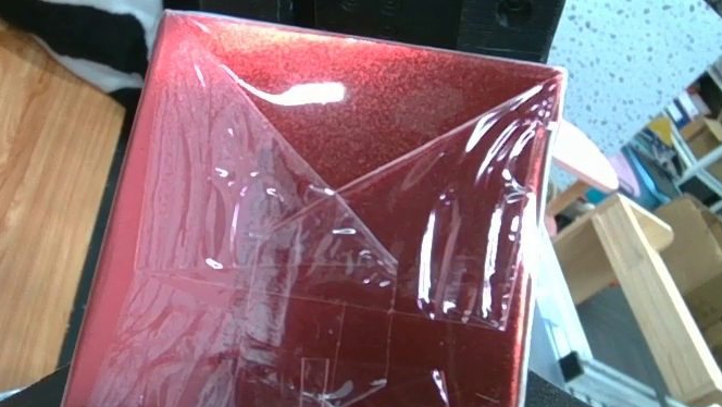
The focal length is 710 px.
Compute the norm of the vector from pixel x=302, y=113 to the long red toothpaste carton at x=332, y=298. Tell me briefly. About 23 millimeters.
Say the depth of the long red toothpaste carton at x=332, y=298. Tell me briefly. Somewhere near 78 millimeters.
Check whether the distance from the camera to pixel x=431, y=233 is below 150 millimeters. yep
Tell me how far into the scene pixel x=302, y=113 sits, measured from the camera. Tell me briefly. The camera is 86 millimeters from pixel x=302, y=113.
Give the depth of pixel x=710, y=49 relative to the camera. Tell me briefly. Its depth is about 2469 millimeters.
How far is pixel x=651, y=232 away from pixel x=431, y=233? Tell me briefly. Just about 1339 millimeters.
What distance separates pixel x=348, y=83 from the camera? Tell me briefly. Pixel x=348, y=83 sits about 87 millimeters away.
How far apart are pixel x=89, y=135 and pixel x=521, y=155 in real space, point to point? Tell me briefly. roughly 525 millimeters
